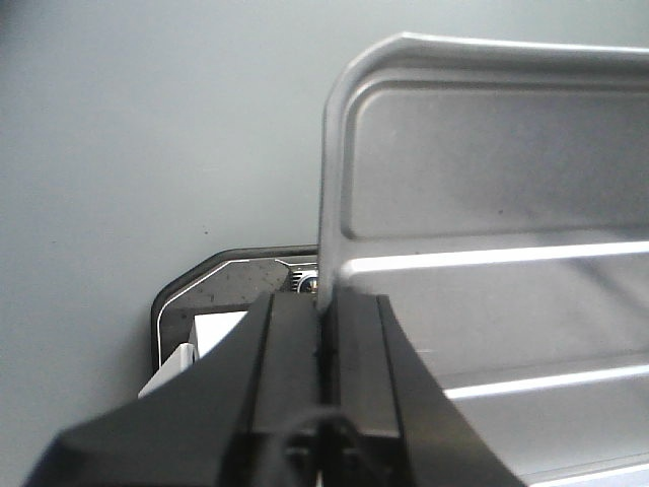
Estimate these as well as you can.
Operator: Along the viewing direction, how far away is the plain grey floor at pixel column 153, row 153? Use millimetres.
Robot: 845mm
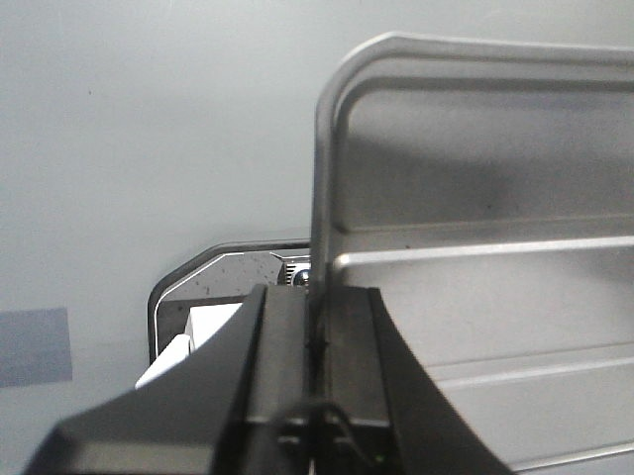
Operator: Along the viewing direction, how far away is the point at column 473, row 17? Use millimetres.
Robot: 1381mm
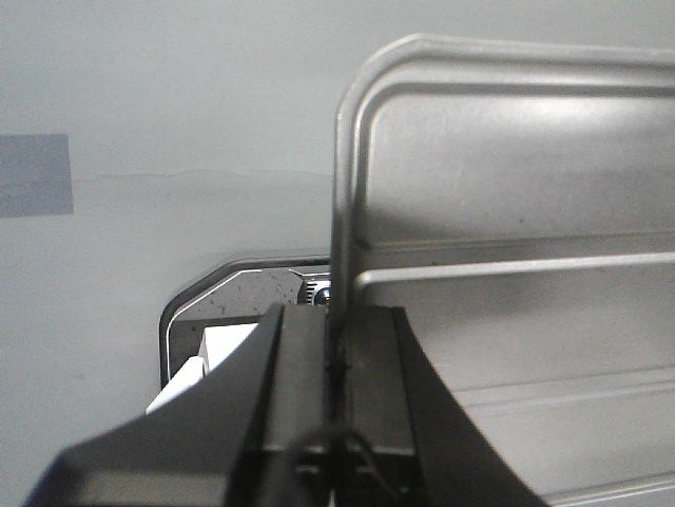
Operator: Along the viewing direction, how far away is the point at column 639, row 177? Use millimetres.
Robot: 166mm
